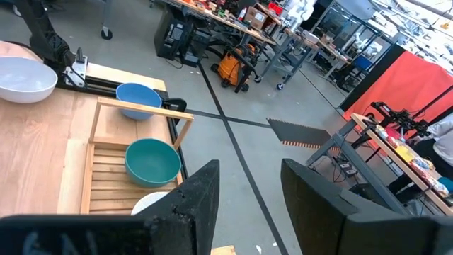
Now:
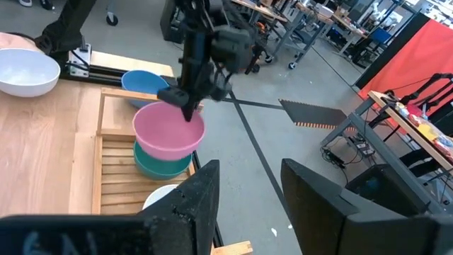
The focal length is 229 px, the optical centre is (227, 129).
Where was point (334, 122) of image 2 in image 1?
[319, 142]
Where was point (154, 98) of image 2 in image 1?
[148, 109]
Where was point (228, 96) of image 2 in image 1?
[217, 113]
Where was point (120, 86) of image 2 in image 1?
[115, 97]
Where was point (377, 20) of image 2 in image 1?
[359, 48]
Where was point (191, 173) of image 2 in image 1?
[179, 182]
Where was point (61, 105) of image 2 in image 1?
[55, 113]
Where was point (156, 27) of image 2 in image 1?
[150, 43]
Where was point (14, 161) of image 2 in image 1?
[5, 164]
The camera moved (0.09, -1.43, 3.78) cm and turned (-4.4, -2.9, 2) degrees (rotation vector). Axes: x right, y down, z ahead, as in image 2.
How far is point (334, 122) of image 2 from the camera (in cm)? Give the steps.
Same point in image 1: (319, 142)
Lens distortion: small
With the camera's turn undone = (319, 142) rotated by (4.4, 2.9, -2) degrees = (333, 121)
Shift in x = 333 − 334 = -1 px, too small to triangulate
Estimated depth ≈ 333.9 cm
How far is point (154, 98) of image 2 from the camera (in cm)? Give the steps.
Same point in image 1: (148, 109)
Lens distortion: small
With the camera's turn undone = (148, 109) rotated by (4.4, 2.9, -2) degrees = (159, 94)
Shift in x = 159 − 154 = 5 px, too small to triangulate
Estimated depth ≈ 57.4 cm
